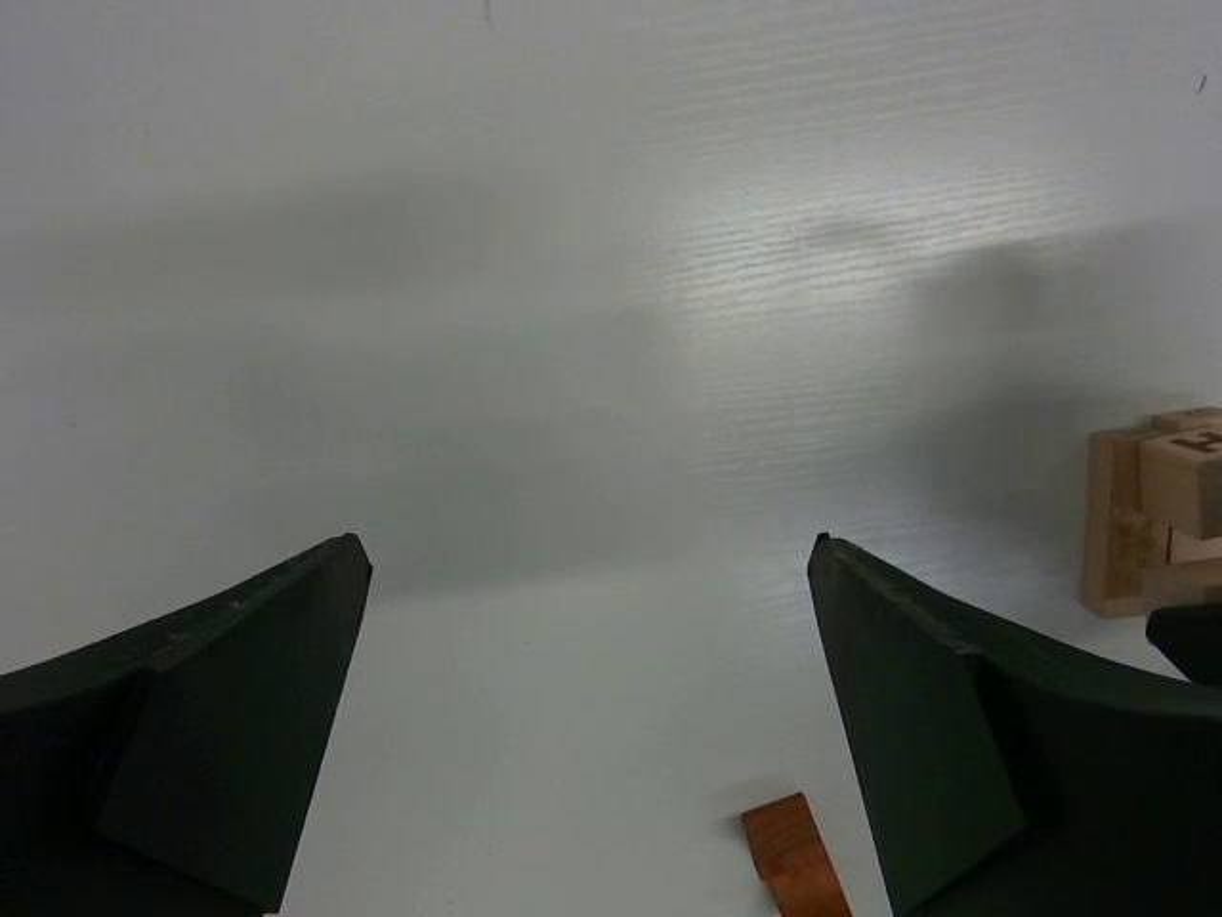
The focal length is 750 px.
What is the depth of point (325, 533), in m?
0.289
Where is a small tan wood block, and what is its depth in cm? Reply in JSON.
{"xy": [1127, 543], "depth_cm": 28.9}
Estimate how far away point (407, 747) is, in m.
0.315
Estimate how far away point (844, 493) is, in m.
0.293
